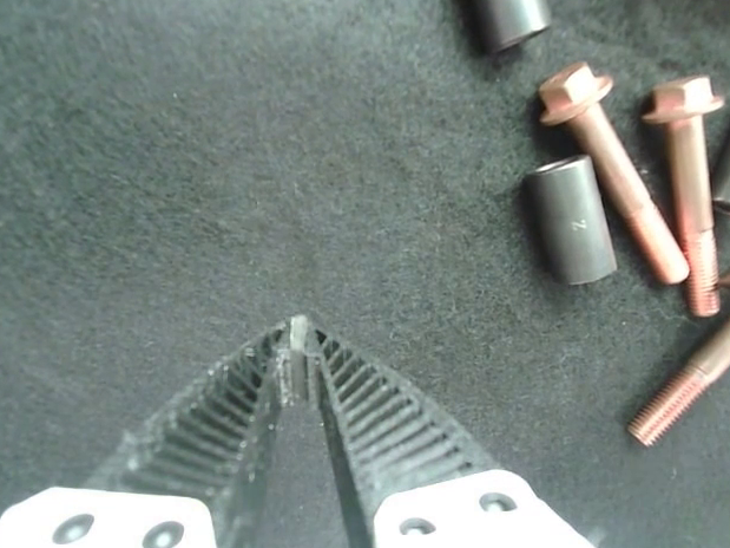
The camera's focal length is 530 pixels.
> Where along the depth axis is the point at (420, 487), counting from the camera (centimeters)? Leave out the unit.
8.2
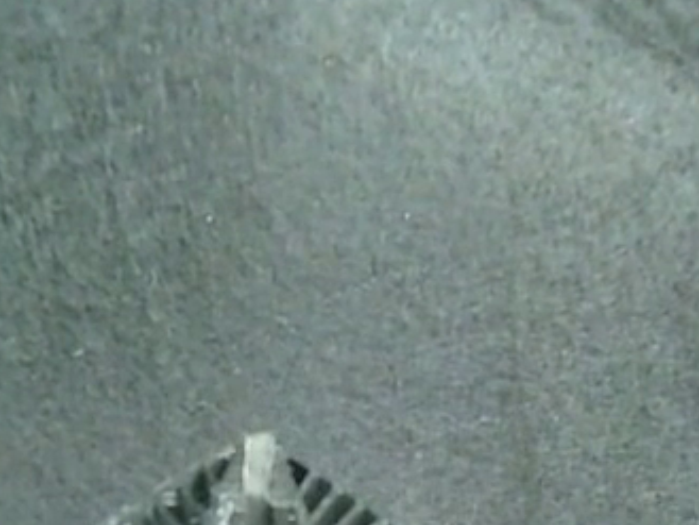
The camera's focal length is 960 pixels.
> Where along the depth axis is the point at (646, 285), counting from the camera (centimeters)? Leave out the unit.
16.2
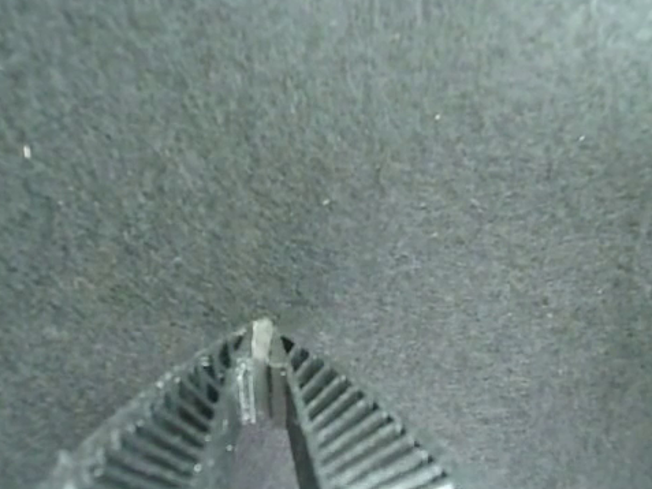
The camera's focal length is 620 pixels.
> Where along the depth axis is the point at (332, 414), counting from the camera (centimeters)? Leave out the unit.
9.8
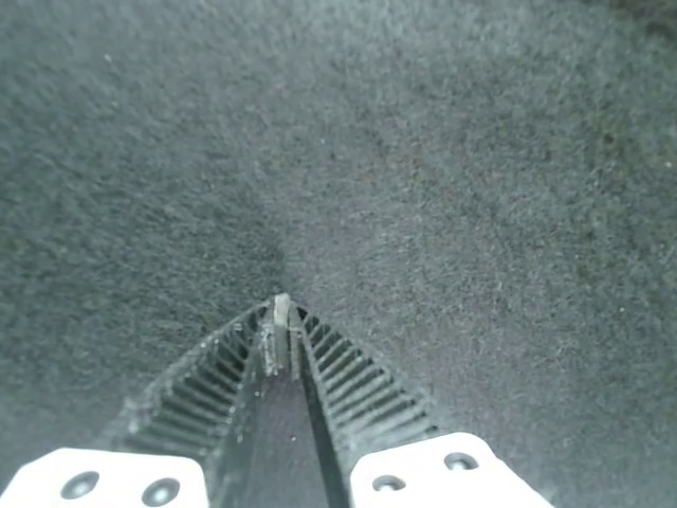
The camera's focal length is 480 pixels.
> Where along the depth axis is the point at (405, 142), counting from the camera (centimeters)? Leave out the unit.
13.2
